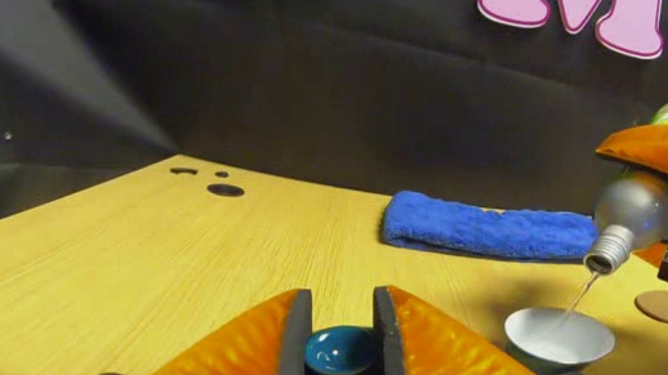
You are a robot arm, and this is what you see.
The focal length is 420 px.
Estimate the distance between the camera and the folded blue towel at [489, 228].
=> 514 millimetres
What's the depth of the table at [99, 275] in this frame?
=> 289 millimetres
Work out how far the folded blue towel at [489, 228] is from point [53, 75].
=> 698 millimetres
